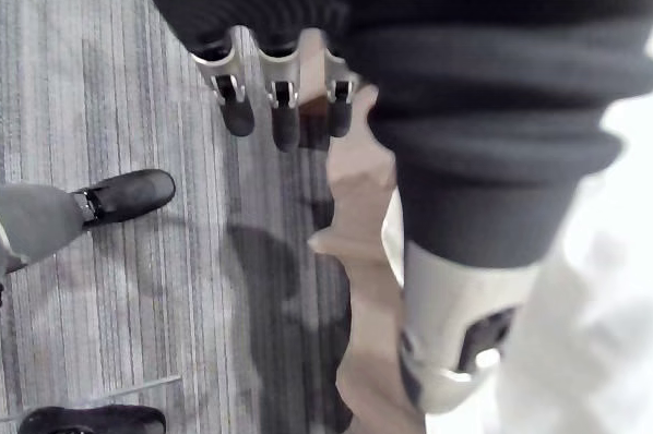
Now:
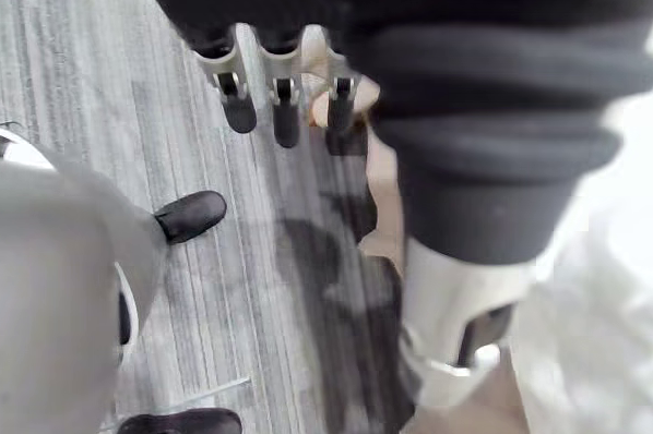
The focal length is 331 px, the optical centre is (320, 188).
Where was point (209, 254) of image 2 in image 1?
[149, 239]
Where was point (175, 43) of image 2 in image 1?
[138, 6]
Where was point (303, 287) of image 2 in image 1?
[251, 283]
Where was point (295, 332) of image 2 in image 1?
[237, 330]
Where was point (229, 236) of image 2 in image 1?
[176, 221]
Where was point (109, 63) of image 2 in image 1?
[59, 16]
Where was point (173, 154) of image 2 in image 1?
[121, 125]
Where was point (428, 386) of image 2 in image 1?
on the gripper
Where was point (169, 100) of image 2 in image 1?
[124, 66]
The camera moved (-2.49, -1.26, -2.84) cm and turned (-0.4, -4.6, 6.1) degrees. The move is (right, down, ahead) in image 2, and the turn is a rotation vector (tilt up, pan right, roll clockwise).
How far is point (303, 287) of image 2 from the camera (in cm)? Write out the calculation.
Same point in image 1: (251, 283)
Lens distortion: small
Without the rotation = (251, 283) rotated by (0.4, 4.6, -6.1) degrees = (289, 285)
Shift in x = 289 - 303 = -14 px
Pixels from centre = 289 - 320 = -31 px
Depth = (focal length * move right - pixels from centre * move ahead) / shift = (331 * (-2.49) - (-31) * (-2.84)) / (-14) = (-824.19 - 88.04) / (-14) = -912.23 / (-14) = 65.2 cm
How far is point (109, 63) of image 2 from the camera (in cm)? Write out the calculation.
Same point in image 1: (59, 16)
Lens distortion: small
Without the rotation = (59, 16) rotated by (0.4, 4.6, -6.1) degrees = (83, 49)
Shift in x = 83 - 109 = -26 px
Pixels from centre = 83 - 320 = -237 px
Depth = (focal length * move right - pixels from centre * move ahead) / shift = (331 * (-2.49) - (-237) * (-2.84)) / (-26) = (-824.19 - 673.08) / (-26) = -1497.27 / (-26) = 57.6 cm
